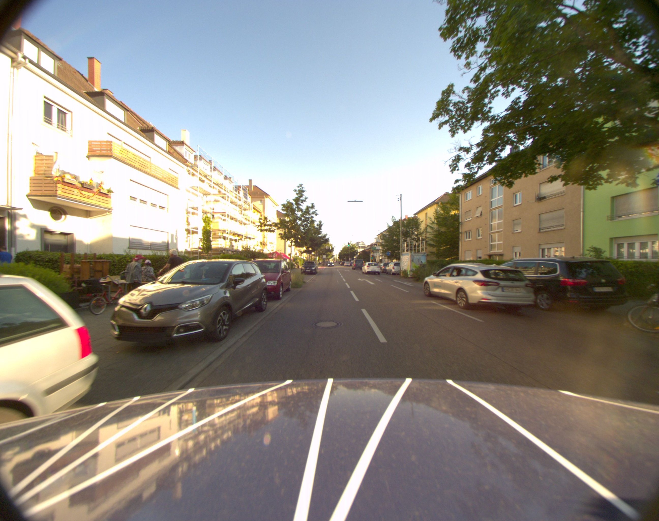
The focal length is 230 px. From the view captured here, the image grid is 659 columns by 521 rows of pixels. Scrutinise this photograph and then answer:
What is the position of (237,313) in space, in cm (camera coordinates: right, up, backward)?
(-209, -112, -516)

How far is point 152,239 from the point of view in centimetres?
1677

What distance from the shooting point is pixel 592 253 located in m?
13.5

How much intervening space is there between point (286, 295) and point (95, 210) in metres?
11.9

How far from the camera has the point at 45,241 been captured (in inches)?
460

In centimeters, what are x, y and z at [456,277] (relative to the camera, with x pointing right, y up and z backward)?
(448, -50, -823)

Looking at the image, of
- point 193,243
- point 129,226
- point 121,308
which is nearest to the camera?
point 121,308

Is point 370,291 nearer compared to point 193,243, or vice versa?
point 370,291

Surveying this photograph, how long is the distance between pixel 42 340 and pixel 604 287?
1130 cm

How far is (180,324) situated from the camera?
366cm

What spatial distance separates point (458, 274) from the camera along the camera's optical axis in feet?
26.3

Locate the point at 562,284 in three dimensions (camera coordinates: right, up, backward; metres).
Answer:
(6.95, -0.65, -6.96)

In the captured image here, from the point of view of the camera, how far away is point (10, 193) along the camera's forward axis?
10.3m

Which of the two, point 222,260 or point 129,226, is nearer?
point 129,226

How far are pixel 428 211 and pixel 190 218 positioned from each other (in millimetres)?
40388

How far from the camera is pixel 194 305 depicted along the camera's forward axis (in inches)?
156

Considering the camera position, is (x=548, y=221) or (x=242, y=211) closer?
(x=548, y=221)

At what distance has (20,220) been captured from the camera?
34.8ft

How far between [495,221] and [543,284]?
25829mm

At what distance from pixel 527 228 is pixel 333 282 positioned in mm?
19399

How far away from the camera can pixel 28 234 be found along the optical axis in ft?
35.8

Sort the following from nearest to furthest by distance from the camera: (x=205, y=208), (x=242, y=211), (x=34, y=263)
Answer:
1. (x=34, y=263)
2. (x=205, y=208)
3. (x=242, y=211)

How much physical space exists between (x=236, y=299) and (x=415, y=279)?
635 inches
